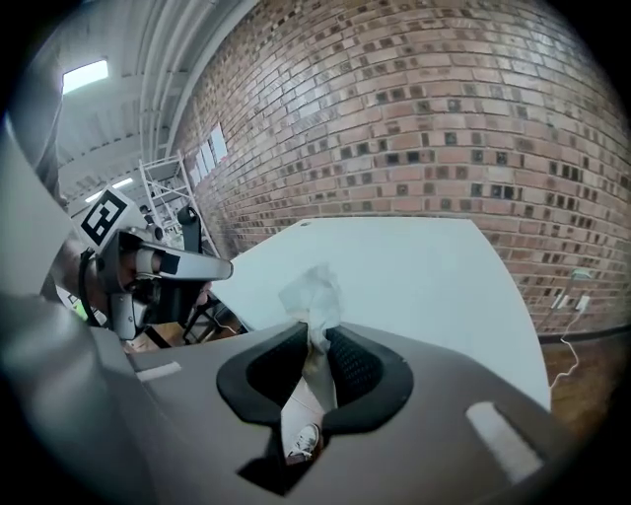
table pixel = 414,277
